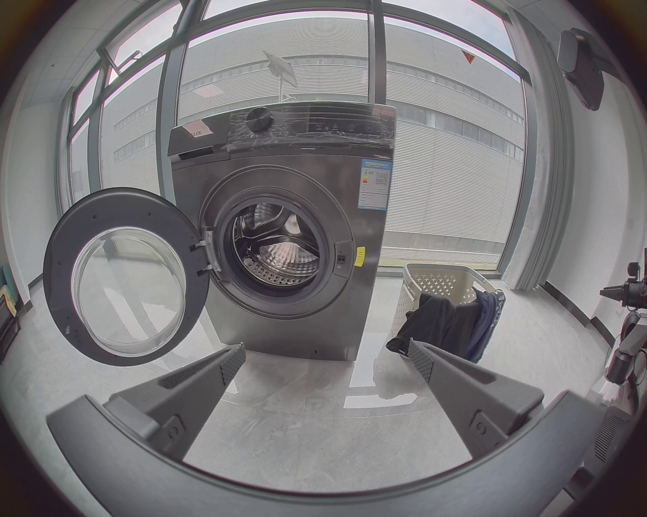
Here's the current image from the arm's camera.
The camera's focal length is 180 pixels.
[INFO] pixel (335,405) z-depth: 0.489 meters
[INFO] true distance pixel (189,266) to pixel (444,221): 1.524 meters
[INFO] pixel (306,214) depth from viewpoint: 0.405 meters
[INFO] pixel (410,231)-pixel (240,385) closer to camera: Pixel (240,385)
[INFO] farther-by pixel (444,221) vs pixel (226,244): 0.675 meters
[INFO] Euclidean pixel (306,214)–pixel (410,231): 1.062 meters
